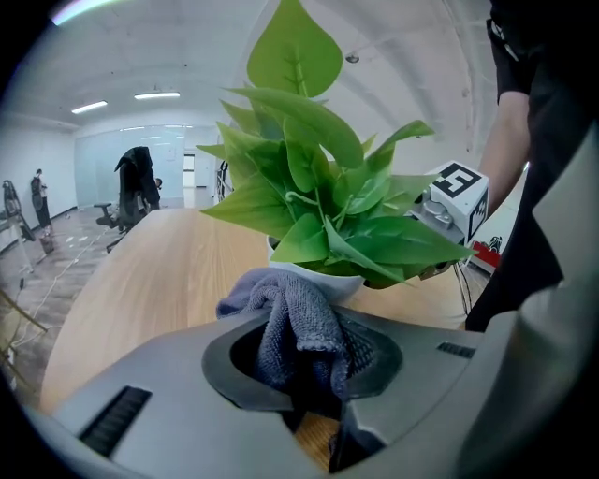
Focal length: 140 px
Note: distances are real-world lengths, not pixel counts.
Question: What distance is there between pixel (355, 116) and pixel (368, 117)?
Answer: 44.0 cm

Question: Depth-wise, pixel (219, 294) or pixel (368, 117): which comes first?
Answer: Pixel (219, 294)

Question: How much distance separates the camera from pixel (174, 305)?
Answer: 14.0 cm

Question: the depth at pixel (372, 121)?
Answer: 366.7 cm

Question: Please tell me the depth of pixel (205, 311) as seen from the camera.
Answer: 14.8 cm

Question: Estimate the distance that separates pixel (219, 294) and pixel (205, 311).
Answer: 3.3 cm

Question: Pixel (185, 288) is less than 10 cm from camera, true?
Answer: No

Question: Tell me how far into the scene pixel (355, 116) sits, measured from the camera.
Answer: 368.1 cm

